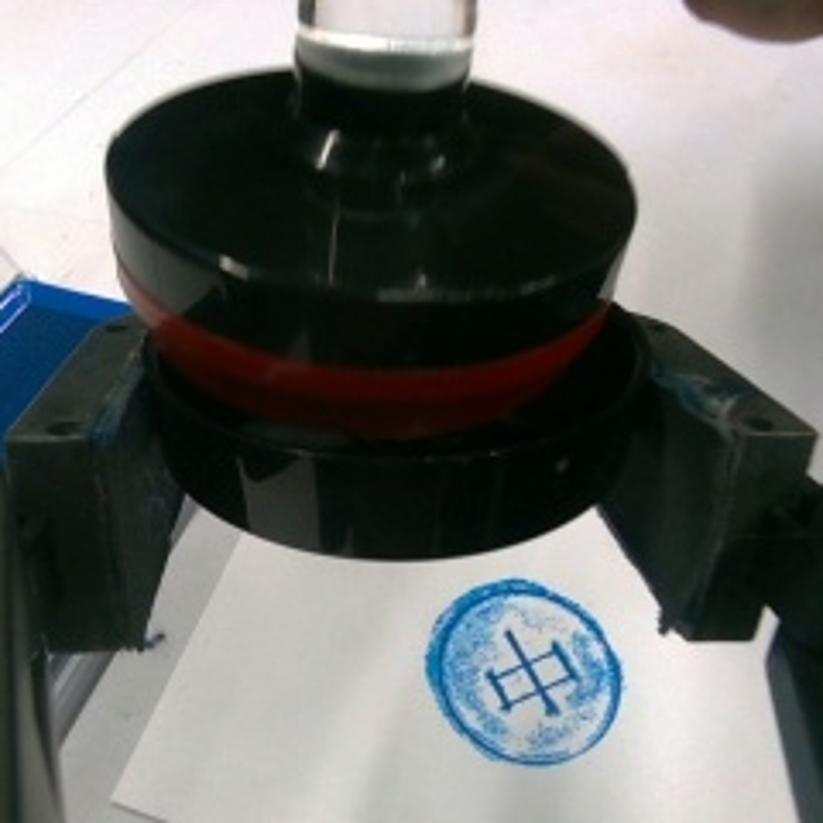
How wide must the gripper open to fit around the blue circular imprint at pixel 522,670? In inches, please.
about 1.6 in
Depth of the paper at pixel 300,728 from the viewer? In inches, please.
about 6.3 in
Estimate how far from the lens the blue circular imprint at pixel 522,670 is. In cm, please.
about 16.4 cm
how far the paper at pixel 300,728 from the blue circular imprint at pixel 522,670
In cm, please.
about 5.1 cm
